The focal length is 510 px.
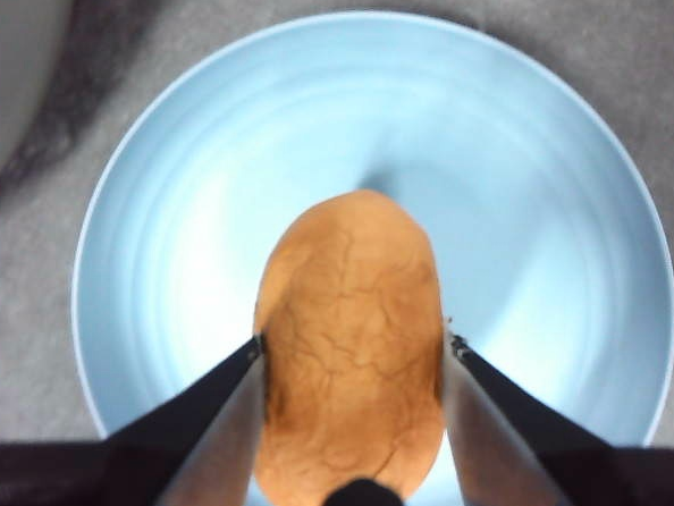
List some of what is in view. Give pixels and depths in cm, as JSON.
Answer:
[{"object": "potato", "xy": [352, 342], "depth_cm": 11.6}]

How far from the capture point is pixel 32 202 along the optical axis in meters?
0.21

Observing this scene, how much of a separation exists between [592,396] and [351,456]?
10.8cm

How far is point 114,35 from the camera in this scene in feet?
0.66

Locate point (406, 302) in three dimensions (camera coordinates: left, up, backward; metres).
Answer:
(-0.017, -0.012, -0.120)

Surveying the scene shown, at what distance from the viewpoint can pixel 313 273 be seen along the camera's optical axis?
0.12m

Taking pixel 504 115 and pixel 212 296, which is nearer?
pixel 504 115

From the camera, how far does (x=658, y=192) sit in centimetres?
18.1

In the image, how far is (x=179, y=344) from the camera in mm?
205

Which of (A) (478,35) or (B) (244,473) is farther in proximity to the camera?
(A) (478,35)

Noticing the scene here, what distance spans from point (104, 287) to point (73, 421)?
7.0 cm

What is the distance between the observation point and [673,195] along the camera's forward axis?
18.0 centimetres

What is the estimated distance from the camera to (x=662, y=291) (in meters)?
0.16

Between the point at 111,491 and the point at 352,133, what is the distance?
149mm

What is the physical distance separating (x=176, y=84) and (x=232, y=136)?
0.082 ft

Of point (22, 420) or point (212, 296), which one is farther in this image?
point (22, 420)

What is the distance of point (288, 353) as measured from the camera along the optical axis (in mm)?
119

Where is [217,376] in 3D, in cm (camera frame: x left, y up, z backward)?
(2.4, -2.5, -10.4)
